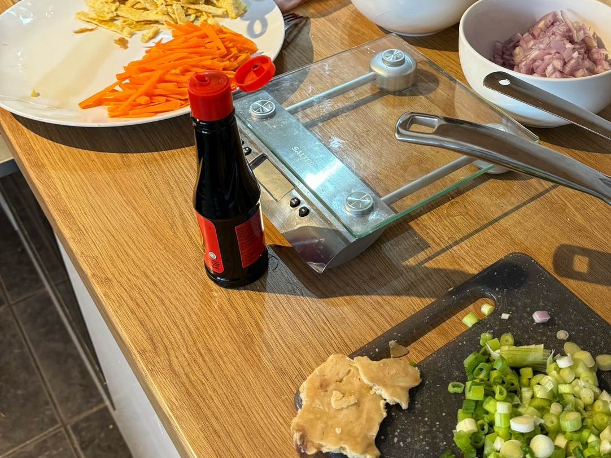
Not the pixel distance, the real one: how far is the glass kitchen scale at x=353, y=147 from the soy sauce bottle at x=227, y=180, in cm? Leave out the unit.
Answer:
14.8
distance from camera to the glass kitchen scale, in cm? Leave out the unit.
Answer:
86.8
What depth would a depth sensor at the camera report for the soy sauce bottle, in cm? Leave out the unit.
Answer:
74.8
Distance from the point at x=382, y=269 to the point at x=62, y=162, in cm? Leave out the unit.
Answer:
30.6
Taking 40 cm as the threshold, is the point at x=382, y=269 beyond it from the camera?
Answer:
yes
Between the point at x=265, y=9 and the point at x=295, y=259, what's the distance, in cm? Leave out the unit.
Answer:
32.4
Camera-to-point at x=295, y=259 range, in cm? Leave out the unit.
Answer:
81.6
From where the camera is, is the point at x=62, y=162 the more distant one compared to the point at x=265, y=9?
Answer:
no
